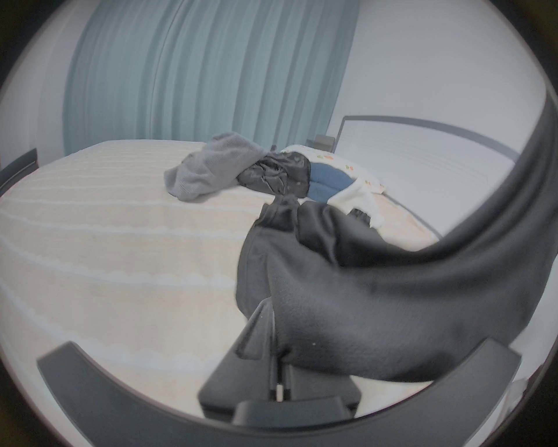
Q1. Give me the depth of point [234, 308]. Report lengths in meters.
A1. roughly 0.122 meters

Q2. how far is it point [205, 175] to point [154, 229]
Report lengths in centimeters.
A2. roughly 12.8 centimeters

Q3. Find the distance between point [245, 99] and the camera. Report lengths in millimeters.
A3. roughly 1063 millimeters

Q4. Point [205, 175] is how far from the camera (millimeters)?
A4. roughly 248 millimeters

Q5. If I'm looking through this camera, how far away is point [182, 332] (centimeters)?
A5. roughly 9.1 centimeters

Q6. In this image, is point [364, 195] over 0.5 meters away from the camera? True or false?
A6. false

